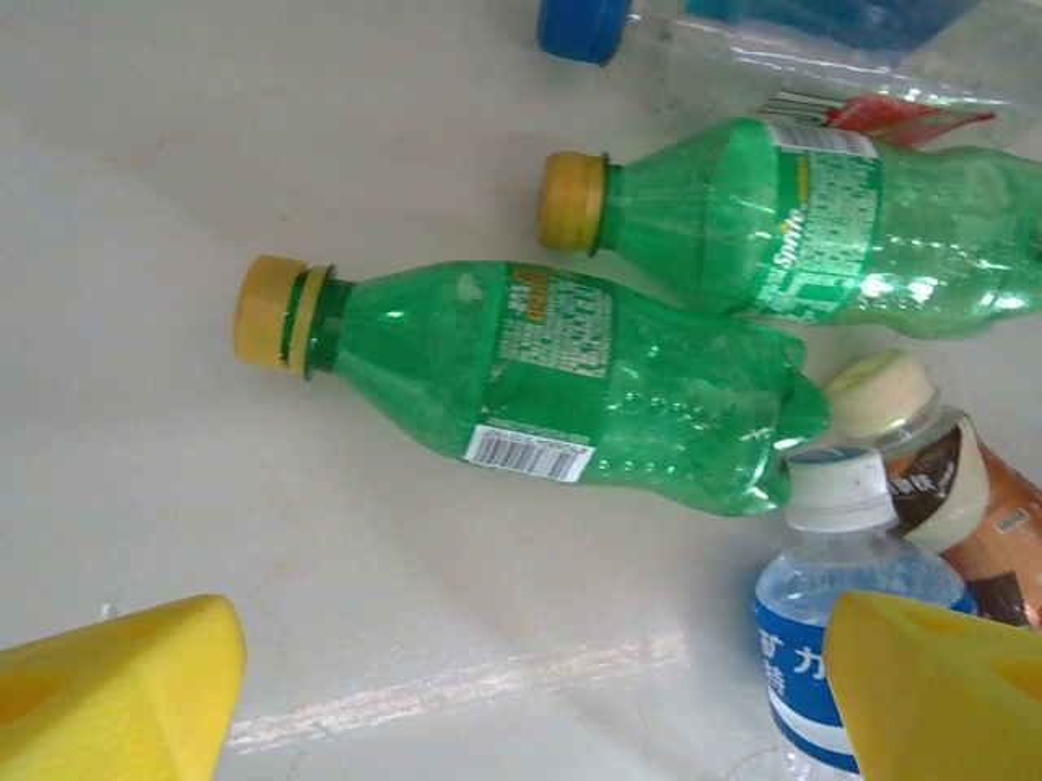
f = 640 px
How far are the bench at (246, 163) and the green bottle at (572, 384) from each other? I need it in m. Approximately 0.128 meters.
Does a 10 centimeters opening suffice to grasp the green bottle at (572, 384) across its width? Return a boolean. true
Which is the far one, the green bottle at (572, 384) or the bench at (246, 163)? The more distant is the bench.
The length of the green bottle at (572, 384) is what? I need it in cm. It comes to about 15.9 centimeters.
